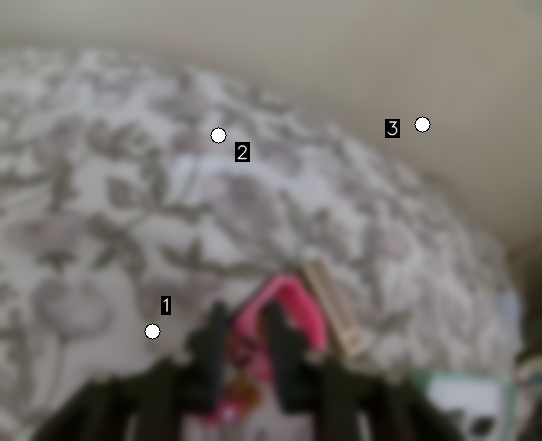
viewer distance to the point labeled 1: 0.144 metres.
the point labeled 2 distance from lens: 0.252 metres.
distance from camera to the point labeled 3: 0.329 metres.
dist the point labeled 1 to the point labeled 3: 0.419 metres.
